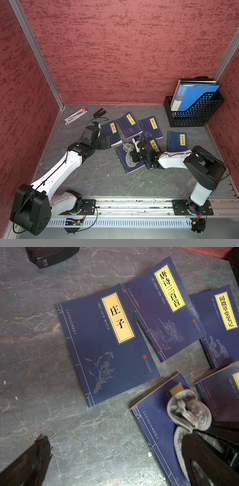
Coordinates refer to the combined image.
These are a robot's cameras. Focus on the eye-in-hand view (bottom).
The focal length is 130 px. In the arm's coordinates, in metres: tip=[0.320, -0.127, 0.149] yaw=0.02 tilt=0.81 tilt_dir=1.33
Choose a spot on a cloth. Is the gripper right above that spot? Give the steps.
Cloth: at (188, 410)
Spot straight below the gripper: (94, 424)
Gap right in the picture: about 0.153 m
Gap up in the picture: about 0.019 m
Picture right, in the arm's axes = (cos(yaw), sin(yaw)) = (cos(0.02), sin(0.02)) = (1.000, 0.020)
Picture up, in the arm's axes = (-sin(yaw), cos(yaw)) = (-0.020, 1.000)
Move = gap right * picture right + gap up * picture up = 0.153 * (1.000, 0.020) + 0.019 * (-0.020, 1.000) = (0.153, 0.022) m
Goal = tip + move = (0.320, -0.127) + (0.153, 0.022) = (0.473, -0.105) m
Distance to move = sqrt(0.153^2 + 0.022^2) = 0.155 m
Lined up (within 0.02 m)? 0.155 >= 0.02, so no
